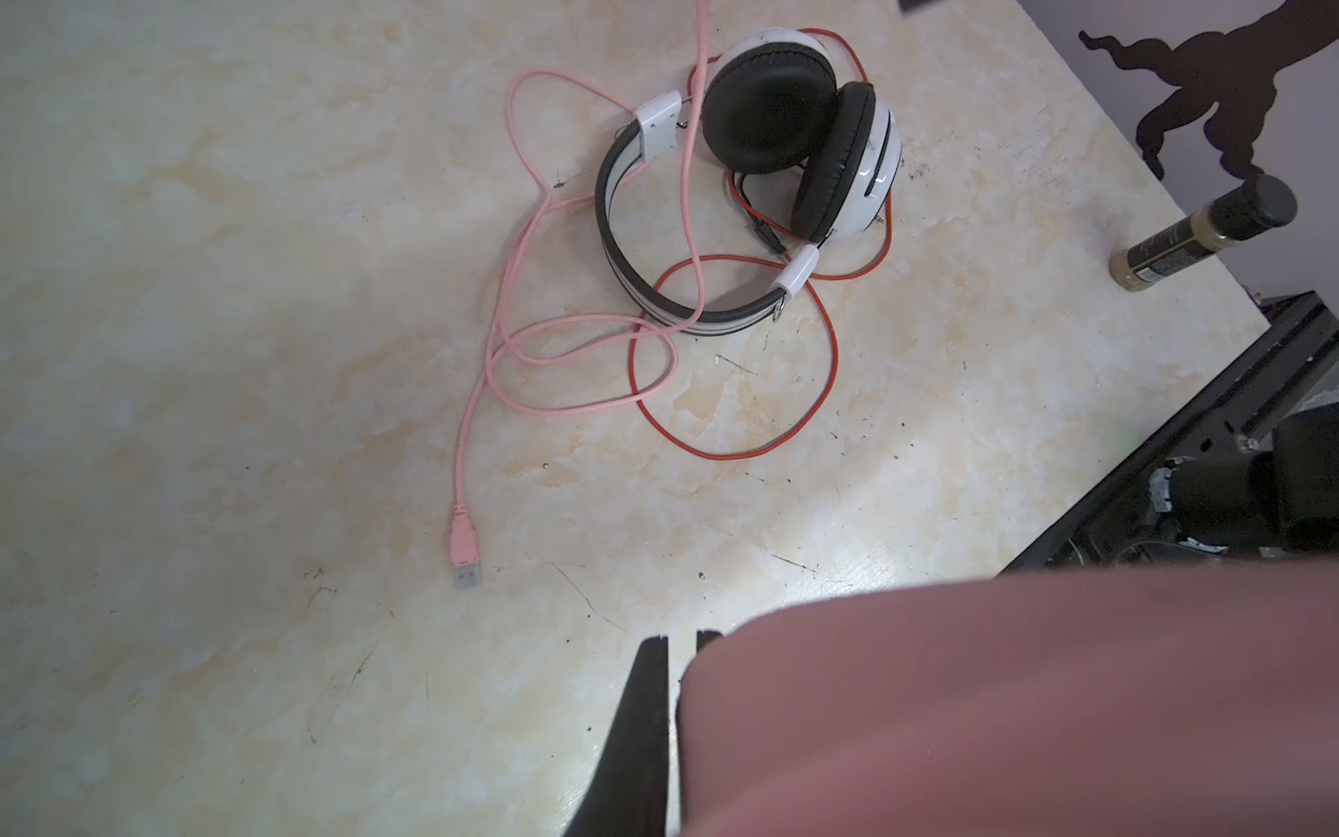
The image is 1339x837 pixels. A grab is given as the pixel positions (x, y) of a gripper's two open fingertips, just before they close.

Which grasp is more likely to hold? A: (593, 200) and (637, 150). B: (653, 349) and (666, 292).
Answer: B

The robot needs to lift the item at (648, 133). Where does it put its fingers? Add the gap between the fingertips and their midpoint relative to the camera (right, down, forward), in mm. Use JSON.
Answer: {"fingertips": [[603, 309], [654, 281]], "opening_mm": 45, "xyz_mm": [-35, -71, 347]}

